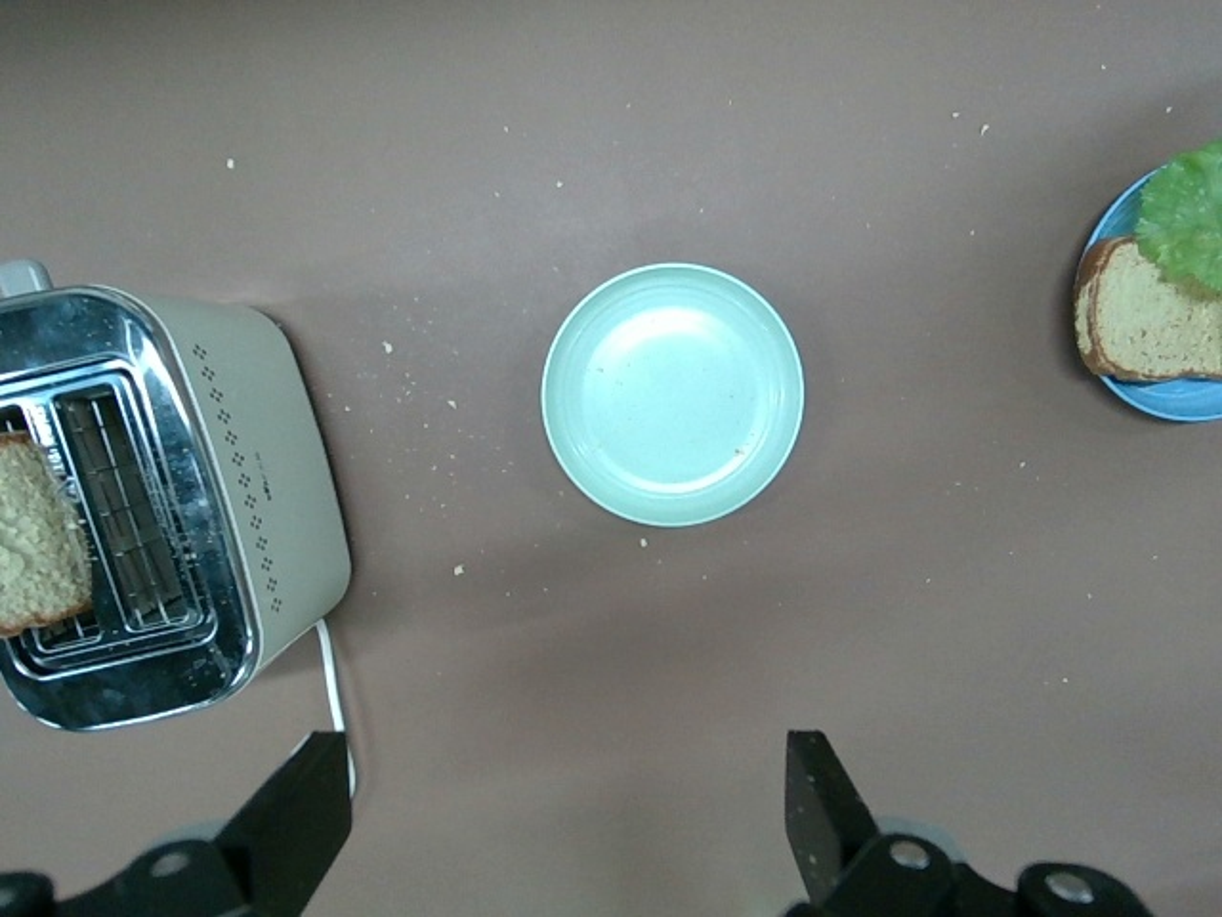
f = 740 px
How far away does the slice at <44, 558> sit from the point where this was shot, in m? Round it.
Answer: 0.41 m
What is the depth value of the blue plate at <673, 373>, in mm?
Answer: 573 mm
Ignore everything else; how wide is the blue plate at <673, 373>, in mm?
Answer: 197 mm
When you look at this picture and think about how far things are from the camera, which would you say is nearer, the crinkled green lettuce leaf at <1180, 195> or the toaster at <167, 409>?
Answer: the toaster
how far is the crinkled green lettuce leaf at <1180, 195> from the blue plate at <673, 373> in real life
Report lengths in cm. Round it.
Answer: 39 cm
